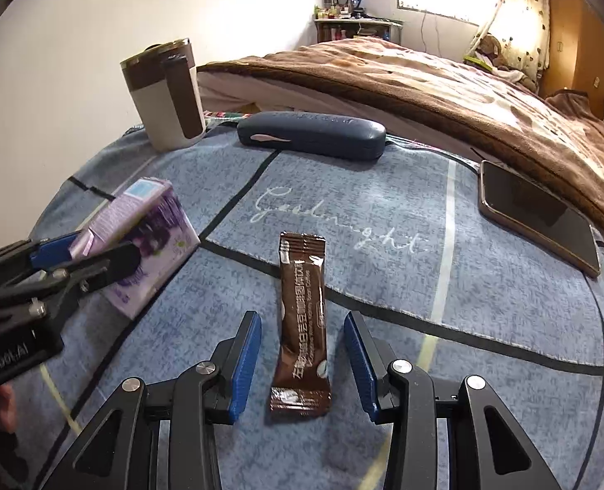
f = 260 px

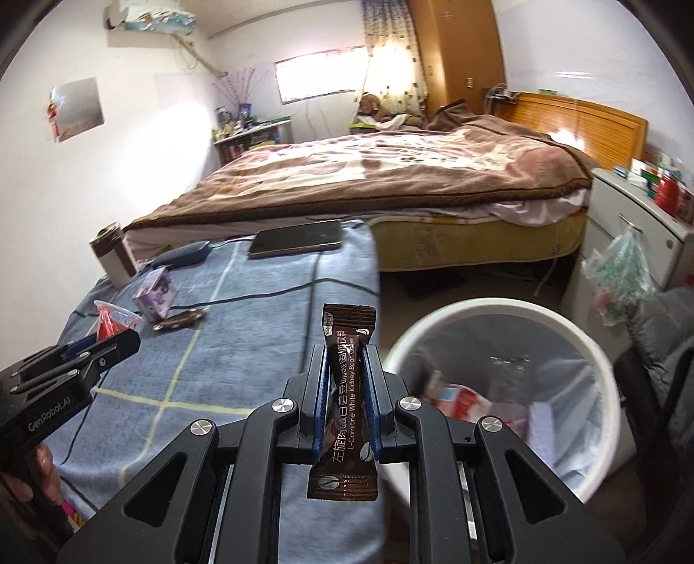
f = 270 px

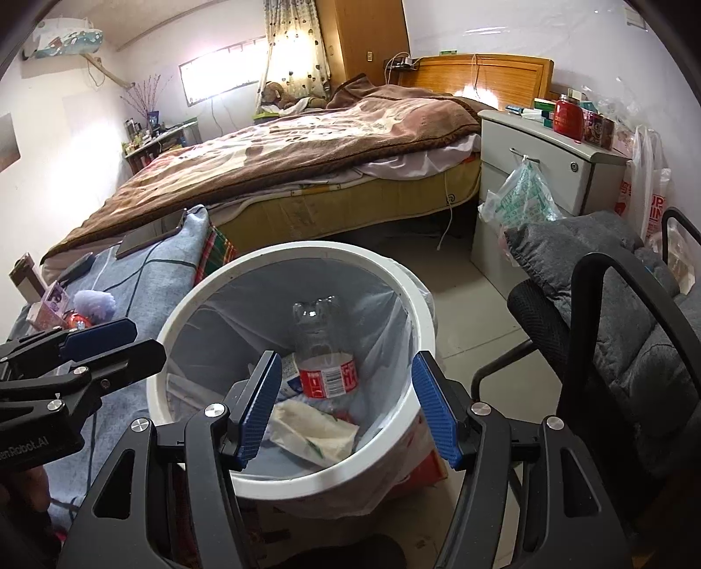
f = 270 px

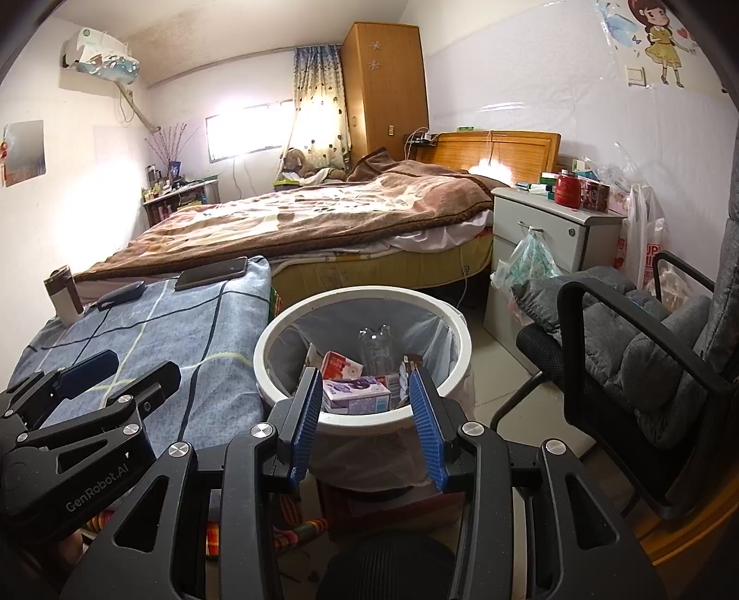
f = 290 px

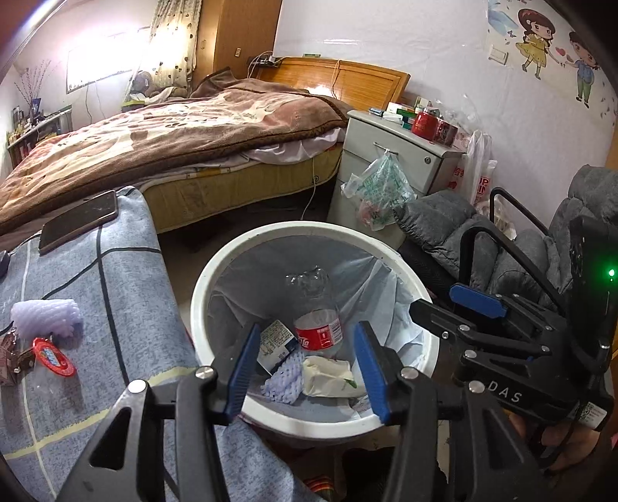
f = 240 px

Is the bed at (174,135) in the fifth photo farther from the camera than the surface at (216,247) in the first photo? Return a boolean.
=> true
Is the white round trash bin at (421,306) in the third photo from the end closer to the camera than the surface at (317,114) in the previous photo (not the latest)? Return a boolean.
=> true
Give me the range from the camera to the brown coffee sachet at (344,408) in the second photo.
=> around 0.100 m
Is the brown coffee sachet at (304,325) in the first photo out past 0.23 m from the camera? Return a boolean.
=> false
